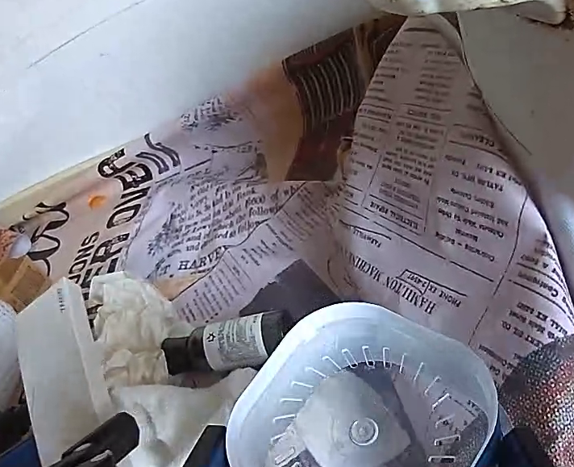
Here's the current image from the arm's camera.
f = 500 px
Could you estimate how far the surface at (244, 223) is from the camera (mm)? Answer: about 355 mm
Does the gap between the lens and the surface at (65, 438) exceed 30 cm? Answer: no
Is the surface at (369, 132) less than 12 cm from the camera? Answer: no
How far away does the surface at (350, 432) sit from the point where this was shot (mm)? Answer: about 99 mm
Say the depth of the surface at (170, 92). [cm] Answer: about 43.8 cm
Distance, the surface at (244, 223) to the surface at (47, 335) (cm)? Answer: about 15.8 cm
